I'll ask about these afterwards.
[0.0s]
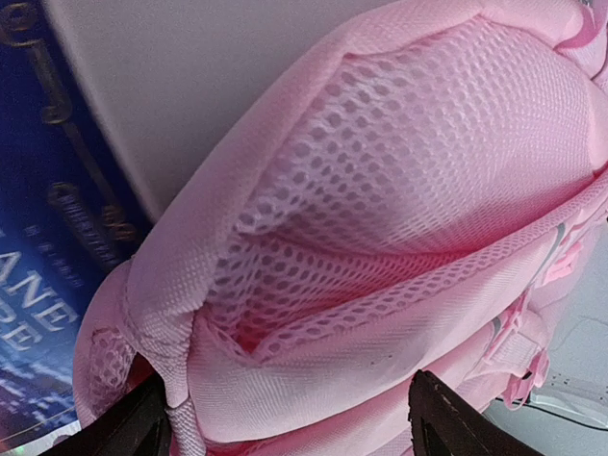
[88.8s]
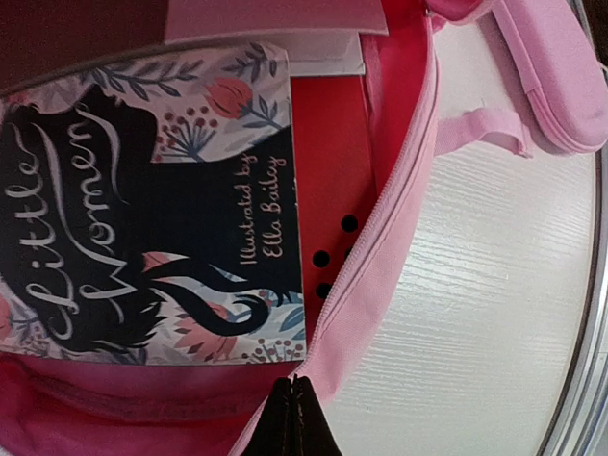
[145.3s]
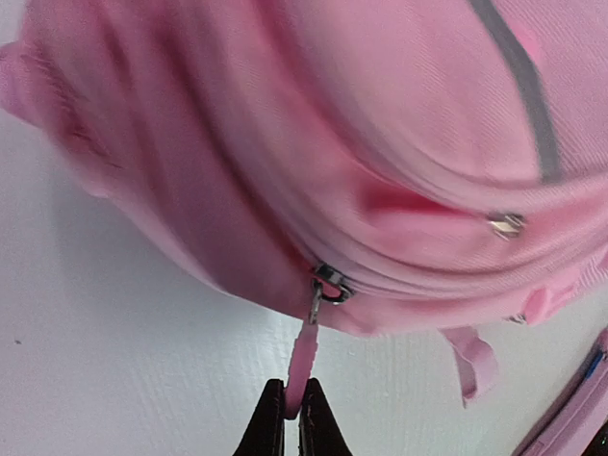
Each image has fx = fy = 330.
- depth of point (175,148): 12 centimeters.
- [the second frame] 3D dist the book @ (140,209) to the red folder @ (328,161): 9 centimeters.
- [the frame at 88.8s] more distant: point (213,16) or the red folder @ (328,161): The red folder @ (328,161).
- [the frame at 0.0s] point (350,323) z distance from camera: 9 centimeters.
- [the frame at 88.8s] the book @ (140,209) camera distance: 12 centimeters.
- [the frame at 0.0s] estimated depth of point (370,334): 10 centimeters.
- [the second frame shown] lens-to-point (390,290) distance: 15 centimeters.
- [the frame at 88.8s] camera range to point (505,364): 20 centimeters.
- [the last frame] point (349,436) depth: 19 centimeters.
